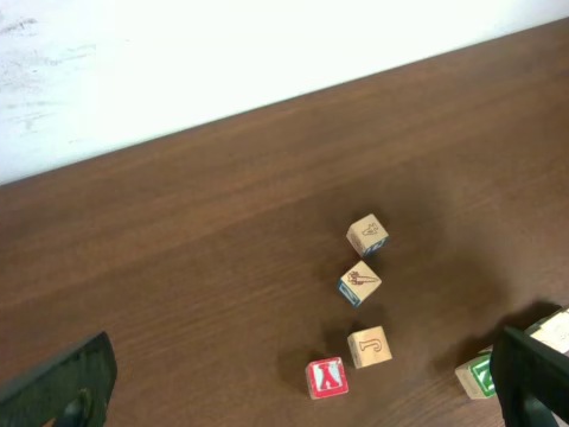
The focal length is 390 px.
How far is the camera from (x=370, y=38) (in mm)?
499

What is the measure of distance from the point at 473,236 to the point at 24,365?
1.580 feet

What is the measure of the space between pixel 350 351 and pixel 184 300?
17.5 cm

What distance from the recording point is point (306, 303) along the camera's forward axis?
39.9cm

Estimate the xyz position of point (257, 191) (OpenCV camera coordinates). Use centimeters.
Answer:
(-3.1, -2.6, 45.9)

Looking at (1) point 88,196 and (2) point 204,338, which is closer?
(2) point 204,338

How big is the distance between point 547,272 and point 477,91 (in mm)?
278

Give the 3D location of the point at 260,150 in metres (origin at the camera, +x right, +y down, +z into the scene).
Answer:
(-0.030, -0.080, 0.487)

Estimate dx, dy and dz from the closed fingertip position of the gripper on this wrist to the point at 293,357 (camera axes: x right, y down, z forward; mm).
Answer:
(5, 106, 278)

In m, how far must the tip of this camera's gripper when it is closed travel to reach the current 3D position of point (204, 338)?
0.310

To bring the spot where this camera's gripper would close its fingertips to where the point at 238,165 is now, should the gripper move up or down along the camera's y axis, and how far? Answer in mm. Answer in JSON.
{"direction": "up", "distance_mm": 93}

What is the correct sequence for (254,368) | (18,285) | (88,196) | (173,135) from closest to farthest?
(254,368) < (18,285) < (88,196) < (173,135)

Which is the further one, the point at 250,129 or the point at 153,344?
the point at 250,129

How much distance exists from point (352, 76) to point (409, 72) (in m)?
0.090

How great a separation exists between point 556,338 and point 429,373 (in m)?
0.128

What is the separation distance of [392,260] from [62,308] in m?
0.345

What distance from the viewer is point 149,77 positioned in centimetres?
42.0

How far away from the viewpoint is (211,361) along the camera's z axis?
37.1 centimetres

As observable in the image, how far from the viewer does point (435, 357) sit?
376 millimetres

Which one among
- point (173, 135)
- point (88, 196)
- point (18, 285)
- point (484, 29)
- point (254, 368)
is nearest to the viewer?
point (254, 368)

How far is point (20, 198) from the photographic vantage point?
1.467ft

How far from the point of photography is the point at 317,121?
20.16 inches

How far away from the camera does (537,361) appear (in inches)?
2.93

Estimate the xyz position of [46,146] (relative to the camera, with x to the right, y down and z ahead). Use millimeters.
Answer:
(-266, -75, 443)

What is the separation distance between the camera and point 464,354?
14.88 inches

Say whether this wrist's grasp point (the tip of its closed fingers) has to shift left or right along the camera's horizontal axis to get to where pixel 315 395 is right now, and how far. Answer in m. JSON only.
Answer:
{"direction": "right", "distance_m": 0.023}
